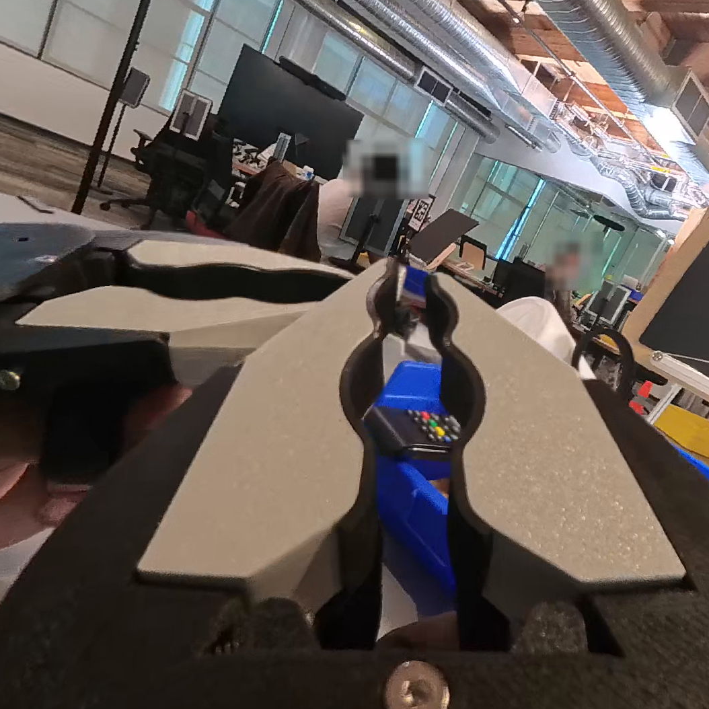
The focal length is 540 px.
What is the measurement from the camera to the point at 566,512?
0.071 m

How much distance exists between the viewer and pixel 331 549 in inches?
2.78

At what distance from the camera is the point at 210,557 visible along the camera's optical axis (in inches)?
2.74

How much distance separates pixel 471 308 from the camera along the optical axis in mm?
112

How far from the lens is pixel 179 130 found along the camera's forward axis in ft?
13.219

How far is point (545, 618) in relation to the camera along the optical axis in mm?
59

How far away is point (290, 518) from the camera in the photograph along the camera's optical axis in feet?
0.239

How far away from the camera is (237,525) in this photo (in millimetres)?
73

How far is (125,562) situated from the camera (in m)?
0.070

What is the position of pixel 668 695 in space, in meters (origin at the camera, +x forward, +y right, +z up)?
(0.050, 0.030, -0.032)
